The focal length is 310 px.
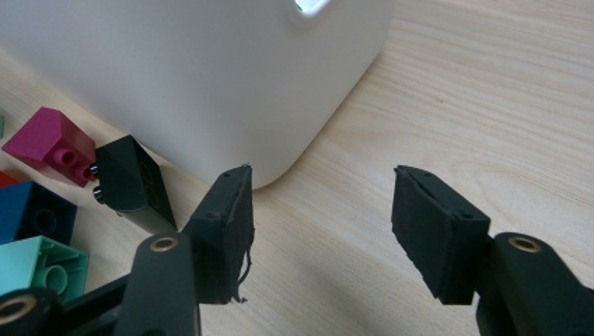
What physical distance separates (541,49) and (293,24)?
7.91 inches

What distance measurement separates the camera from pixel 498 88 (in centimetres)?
19.0

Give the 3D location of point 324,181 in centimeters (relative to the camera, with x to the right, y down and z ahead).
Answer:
(1.5, 0.8, 16.9)

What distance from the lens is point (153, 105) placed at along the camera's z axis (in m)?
0.10

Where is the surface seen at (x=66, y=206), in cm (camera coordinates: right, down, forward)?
(-12.7, 2.1, 16.7)

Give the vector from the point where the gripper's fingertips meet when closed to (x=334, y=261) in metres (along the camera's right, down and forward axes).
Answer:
(0.009, 0.038, 0.034)

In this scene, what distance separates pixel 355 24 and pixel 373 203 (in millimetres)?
89

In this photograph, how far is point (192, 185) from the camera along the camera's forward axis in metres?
0.17

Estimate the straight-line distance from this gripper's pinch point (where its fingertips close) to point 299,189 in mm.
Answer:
56

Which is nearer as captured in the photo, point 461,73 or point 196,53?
point 196,53

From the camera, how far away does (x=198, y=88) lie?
9.5 centimetres

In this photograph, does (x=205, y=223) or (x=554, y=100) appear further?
(x=554, y=100)

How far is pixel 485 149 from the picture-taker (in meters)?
0.17

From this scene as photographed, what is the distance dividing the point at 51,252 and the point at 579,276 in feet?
0.78

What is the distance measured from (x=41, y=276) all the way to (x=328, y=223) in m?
0.13

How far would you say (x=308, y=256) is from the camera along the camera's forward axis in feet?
0.49

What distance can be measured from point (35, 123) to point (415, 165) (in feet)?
0.70

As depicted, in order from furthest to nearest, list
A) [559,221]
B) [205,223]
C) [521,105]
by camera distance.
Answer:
[521,105] → [559,221] → [205,223]

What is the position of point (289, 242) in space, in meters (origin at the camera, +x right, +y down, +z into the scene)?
(-0.004, 0.038, 0.152)

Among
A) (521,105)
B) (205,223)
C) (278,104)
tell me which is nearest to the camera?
(205,223)

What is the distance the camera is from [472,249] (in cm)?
6.9

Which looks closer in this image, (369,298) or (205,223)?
(205,223)

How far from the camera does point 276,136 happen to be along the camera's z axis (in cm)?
13.3

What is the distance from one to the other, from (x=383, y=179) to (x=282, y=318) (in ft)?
0.28

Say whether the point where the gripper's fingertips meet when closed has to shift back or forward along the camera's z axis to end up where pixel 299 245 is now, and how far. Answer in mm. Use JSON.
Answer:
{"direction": "forward", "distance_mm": 39}

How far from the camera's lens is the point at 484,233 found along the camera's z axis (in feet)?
0.22

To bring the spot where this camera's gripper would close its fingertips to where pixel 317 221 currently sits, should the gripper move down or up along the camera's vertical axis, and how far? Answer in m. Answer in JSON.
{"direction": "down", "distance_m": 0.021}
